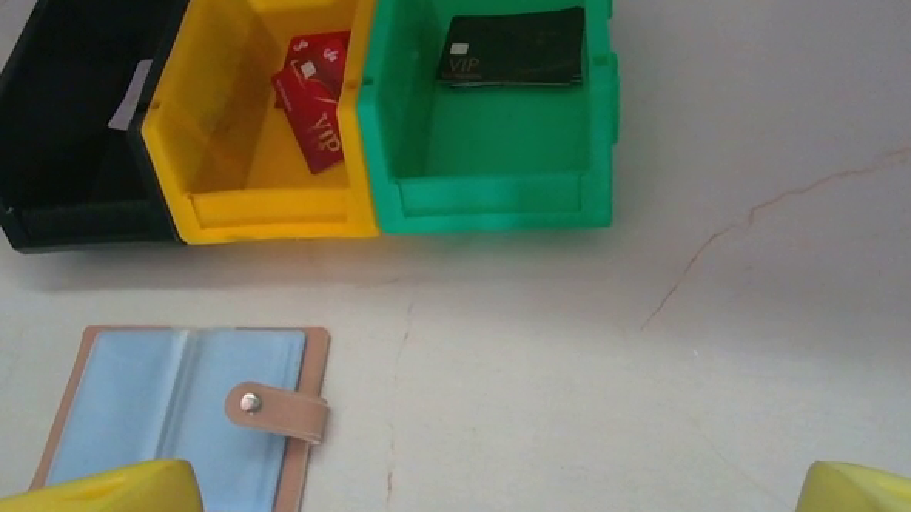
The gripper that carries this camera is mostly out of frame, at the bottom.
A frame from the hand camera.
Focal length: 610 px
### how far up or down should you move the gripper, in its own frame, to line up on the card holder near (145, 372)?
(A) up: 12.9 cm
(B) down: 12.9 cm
B

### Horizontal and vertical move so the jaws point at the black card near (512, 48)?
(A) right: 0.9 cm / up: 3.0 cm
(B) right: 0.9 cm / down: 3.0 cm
A

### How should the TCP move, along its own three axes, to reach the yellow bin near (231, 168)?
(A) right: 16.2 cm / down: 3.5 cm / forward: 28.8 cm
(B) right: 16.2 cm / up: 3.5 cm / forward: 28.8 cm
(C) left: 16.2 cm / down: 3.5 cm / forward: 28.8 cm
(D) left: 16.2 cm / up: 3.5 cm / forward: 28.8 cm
C

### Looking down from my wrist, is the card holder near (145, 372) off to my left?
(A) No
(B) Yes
B

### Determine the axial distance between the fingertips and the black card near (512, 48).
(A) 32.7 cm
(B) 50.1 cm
A

